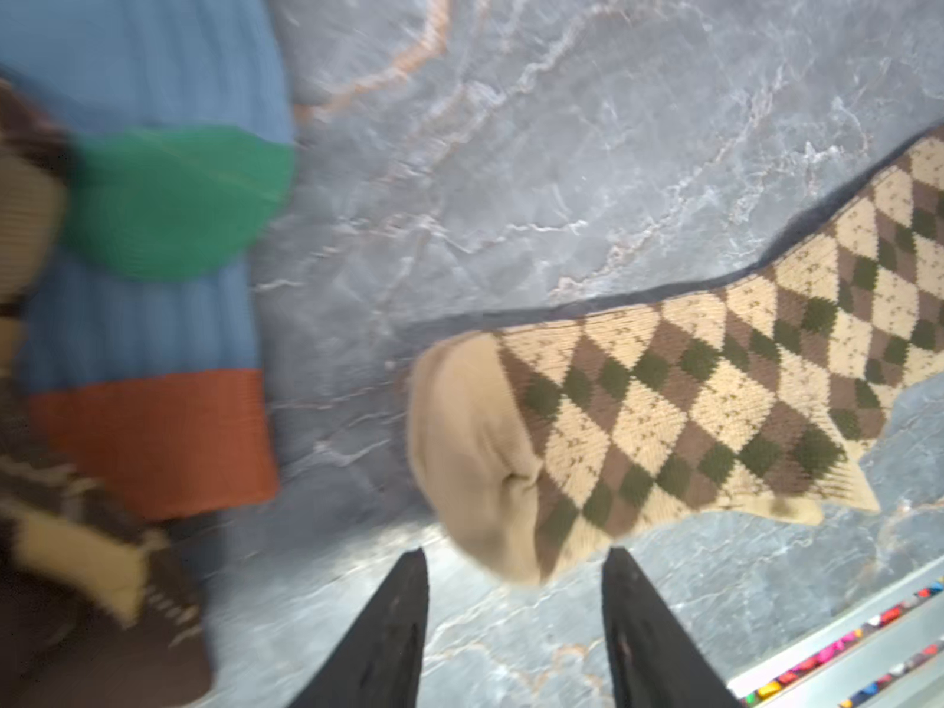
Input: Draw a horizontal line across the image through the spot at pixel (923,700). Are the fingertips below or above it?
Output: Above.
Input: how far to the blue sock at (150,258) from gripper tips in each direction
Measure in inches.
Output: Left 4.0 inches, then up 2.3 inches, then forward 1.9 inches.
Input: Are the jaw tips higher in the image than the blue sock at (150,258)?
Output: No.
